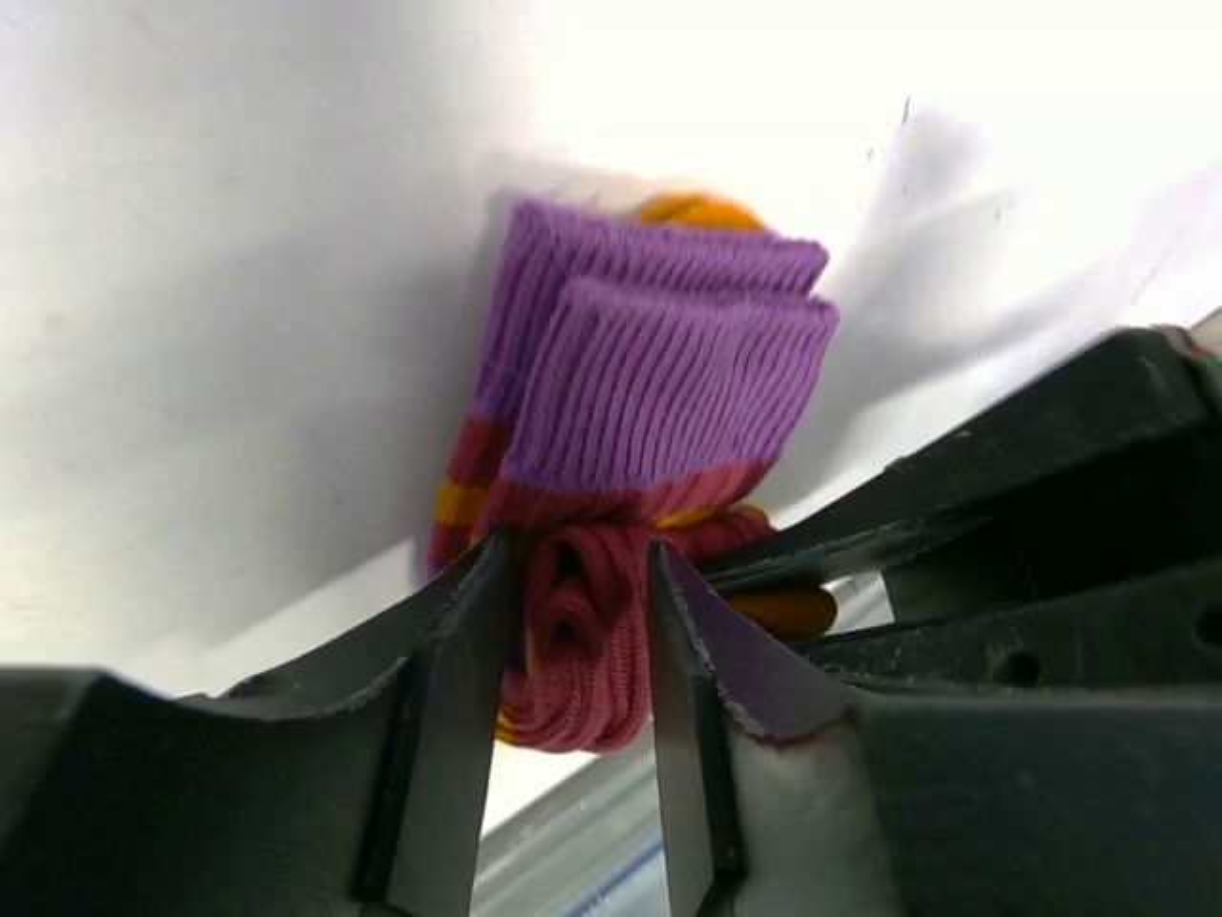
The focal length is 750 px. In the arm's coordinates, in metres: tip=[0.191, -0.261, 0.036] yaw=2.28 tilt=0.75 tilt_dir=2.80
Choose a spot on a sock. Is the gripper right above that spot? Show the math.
Sock: at (663, 400)
Spot straight below the gripper: (561, 538)
Gap right in the image: about 0.022 m
Gap up in the image: about 0.027 m
Image right, in the arm's axes = (cos(yaw), sin(yaw)) = (cos(2.28), sin(2.28)) = (-0.651, 0.759)
Image up, in the arm's axes = (-sin(yaw), cos(yaw)) = (-0.759, -0.651)
Move = gap right * image right + gap up * image up = 0.022 * (-0.651, 0.759) + 0.027 * (-0.759, -0.651) = (-0.035, -0.001) m
Goal = tip + move = (0.191, -0.261) + (-0.035, -0.001) = (0.156, -0.262) m
Distance to move = sqrt((-0.035)^2 + (-0.001)^2) = 0.035 m
Lined up (within 0.02 m)? 0.035 >= 0.02, so no
